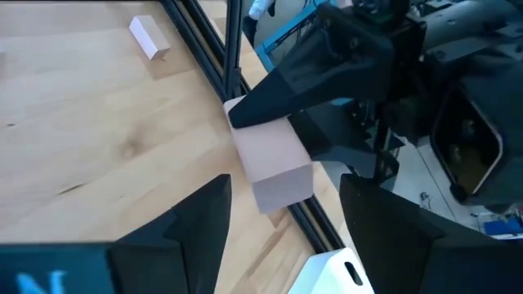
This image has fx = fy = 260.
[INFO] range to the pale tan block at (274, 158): 13 cm.
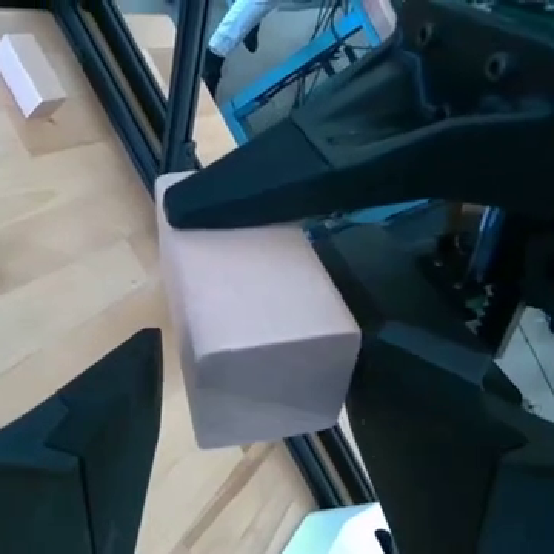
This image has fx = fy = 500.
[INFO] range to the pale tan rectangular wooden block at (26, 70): 41 cm.
